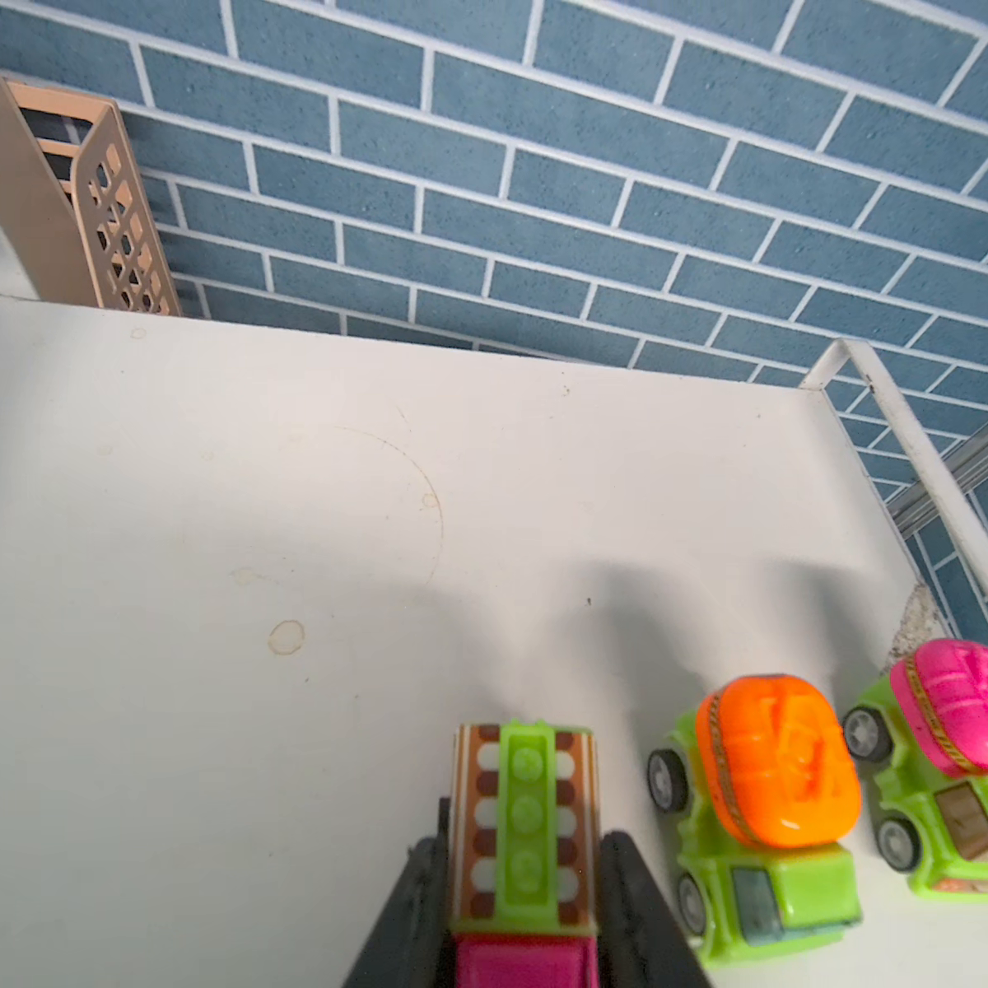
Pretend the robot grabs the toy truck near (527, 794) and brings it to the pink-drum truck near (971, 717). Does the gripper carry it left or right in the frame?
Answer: Right
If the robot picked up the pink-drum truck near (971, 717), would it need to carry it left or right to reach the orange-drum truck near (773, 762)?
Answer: Left
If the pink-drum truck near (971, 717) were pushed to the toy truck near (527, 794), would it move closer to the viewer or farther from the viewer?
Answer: Closer
